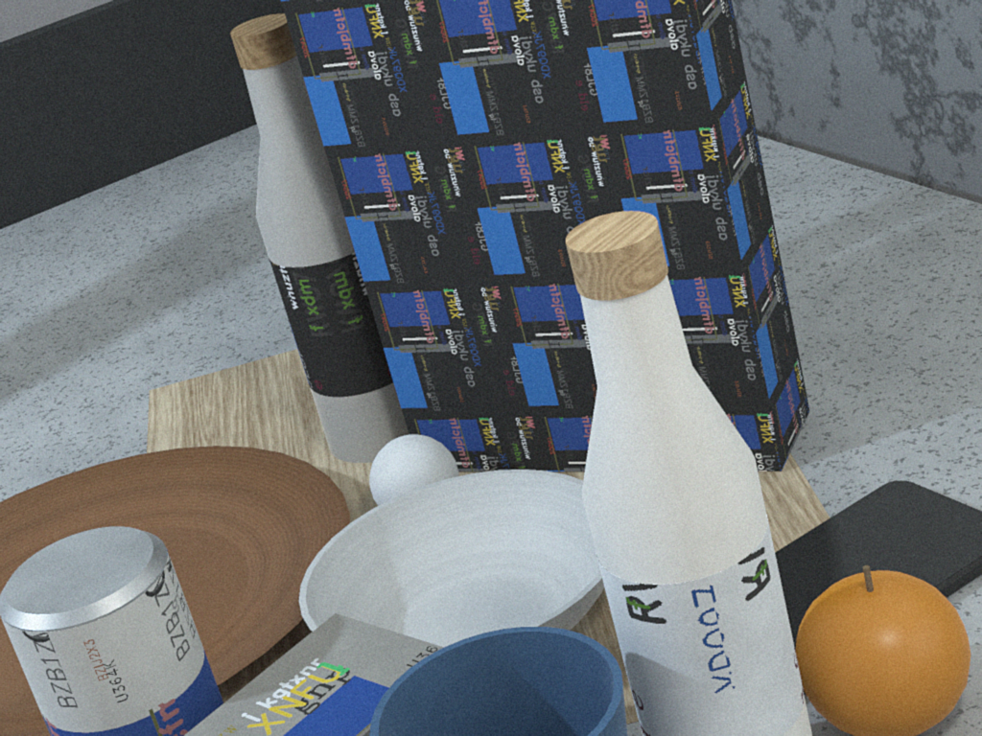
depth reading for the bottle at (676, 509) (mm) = 641
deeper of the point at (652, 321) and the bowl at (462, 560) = bowl at (462, 560)
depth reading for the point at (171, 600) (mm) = 740
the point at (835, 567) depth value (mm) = 827
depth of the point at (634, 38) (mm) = 837
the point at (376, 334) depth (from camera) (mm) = 998
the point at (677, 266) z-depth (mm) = 886
